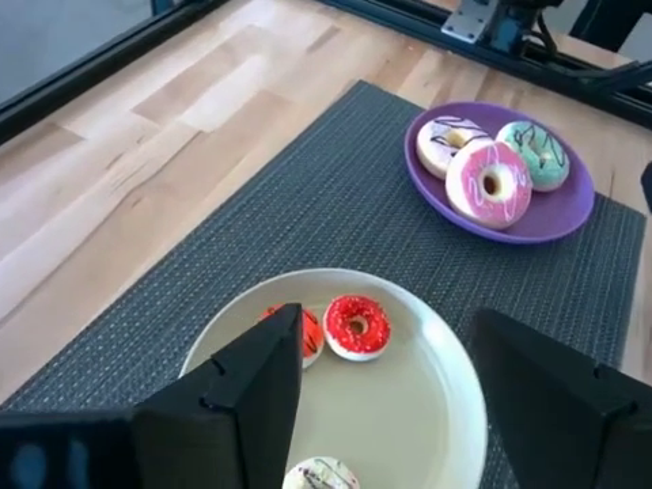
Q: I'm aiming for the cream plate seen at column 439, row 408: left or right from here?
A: Right.
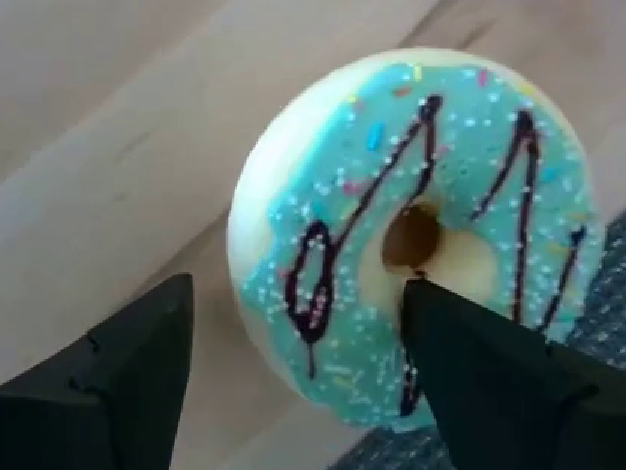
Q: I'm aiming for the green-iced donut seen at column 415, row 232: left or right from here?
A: Right.
